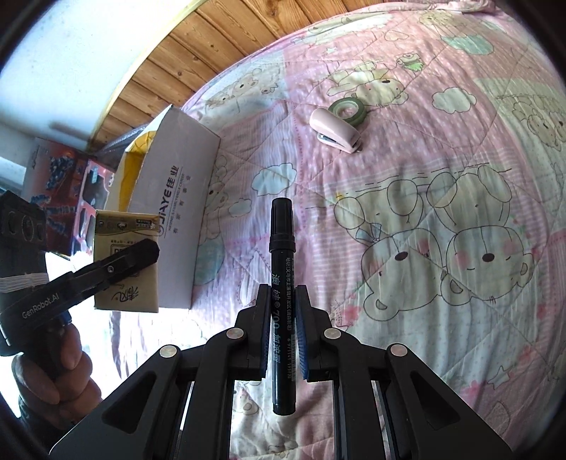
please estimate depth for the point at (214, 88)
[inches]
17.7

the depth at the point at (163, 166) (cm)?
26.9

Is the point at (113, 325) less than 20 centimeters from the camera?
No

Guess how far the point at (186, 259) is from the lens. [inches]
11.9

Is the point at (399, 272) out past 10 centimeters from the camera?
Yes

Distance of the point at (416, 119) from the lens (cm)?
18.4

